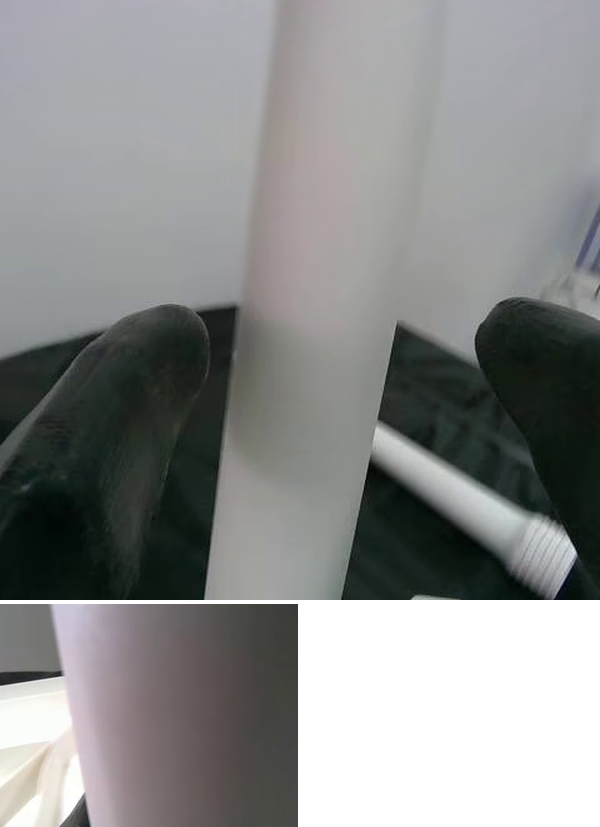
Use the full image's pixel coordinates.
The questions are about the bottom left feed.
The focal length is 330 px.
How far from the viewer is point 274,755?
0.048 m

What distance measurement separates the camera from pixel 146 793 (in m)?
0.055

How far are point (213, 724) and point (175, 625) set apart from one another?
0.050 feet

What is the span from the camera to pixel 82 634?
5.4 centimetres

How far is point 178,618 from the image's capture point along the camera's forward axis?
45 mm

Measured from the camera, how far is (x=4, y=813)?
0.842ft

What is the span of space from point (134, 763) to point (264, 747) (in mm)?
21

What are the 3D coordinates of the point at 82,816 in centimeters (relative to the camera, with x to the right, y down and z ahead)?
(-1.4, 2.2, 6.9)

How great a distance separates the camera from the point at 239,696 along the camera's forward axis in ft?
0.150

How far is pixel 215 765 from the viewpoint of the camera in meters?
0.049

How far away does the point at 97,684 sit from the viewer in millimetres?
55

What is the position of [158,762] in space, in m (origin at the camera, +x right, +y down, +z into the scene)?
(0.002, 0.008, 0.052)
